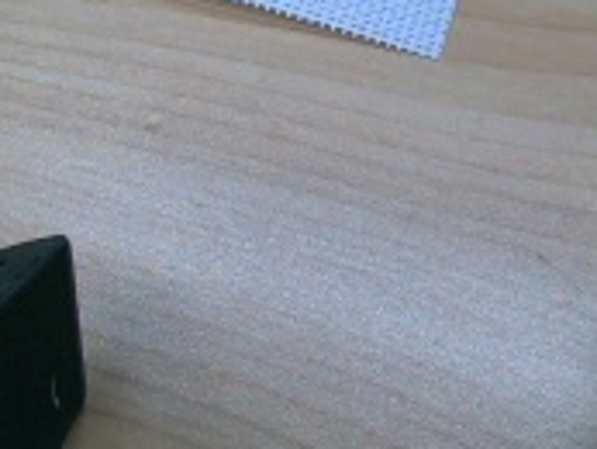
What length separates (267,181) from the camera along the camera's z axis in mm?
118

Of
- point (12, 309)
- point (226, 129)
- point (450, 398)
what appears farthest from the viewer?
point (226, 129)

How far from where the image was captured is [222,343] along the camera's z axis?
4.17 inches

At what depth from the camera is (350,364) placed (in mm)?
104

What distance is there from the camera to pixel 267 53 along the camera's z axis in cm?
13.1

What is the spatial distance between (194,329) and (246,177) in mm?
26

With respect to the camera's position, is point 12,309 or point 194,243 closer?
point 12,309

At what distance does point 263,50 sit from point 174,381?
0.060 metres

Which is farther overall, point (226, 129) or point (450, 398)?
point (226, 129)

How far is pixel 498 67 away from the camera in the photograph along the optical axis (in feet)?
0.423

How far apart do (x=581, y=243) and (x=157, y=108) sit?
0.071 m

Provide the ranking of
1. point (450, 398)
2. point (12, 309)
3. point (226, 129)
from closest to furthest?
point (12, 309), point (450, 398), point (226, 129)

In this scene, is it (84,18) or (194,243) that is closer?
(194,243)

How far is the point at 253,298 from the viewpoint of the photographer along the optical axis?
109 mm

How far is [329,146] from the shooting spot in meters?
0.121

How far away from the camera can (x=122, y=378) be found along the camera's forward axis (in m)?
0.104

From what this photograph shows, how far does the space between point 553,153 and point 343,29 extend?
0.042 metres

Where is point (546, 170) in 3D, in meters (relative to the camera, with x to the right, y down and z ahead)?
(0.040, -0.009, 0.118)

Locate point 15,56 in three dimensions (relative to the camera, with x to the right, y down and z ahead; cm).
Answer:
(-4.9, -2.9, 13.2)

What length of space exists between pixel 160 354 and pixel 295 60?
5.6cm

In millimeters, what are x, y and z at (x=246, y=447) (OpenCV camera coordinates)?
(-7, 29, 99)

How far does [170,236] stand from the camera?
11.4cm
